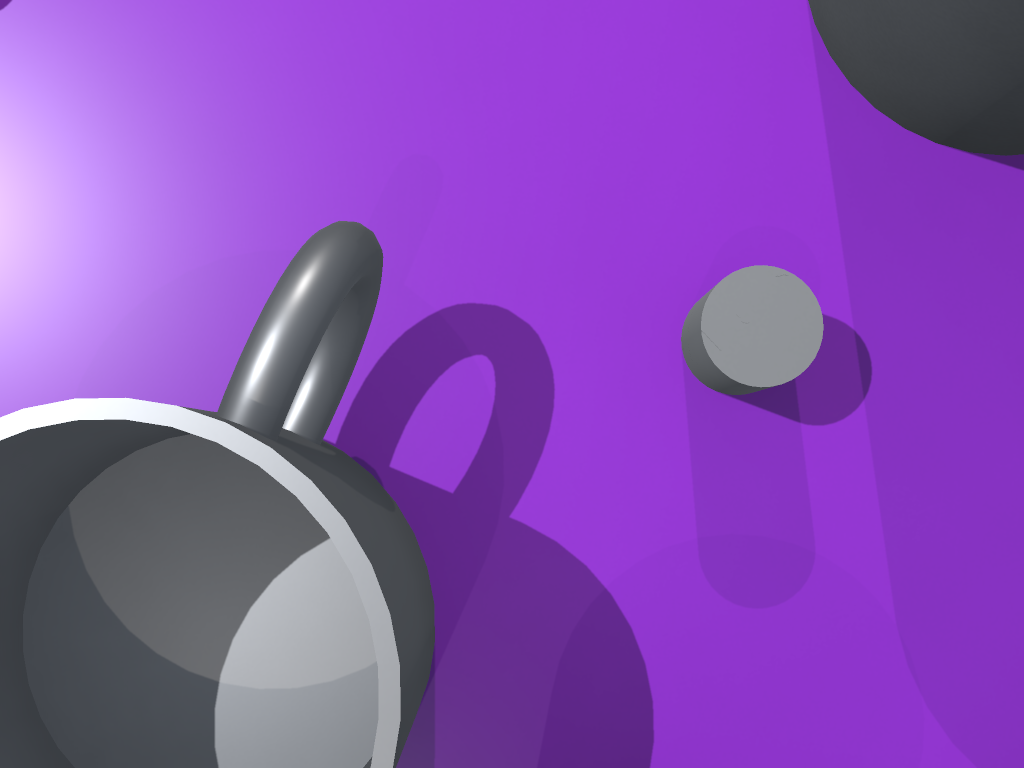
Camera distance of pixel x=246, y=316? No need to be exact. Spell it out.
two hundred sixty-four millimetres
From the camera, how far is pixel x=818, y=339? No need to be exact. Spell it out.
two hundred thirty-five millimetres
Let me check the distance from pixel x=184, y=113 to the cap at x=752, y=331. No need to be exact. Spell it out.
one hundred twenty-one millimetres
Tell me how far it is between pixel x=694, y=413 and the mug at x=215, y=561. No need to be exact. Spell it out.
ninety-seven millimetres
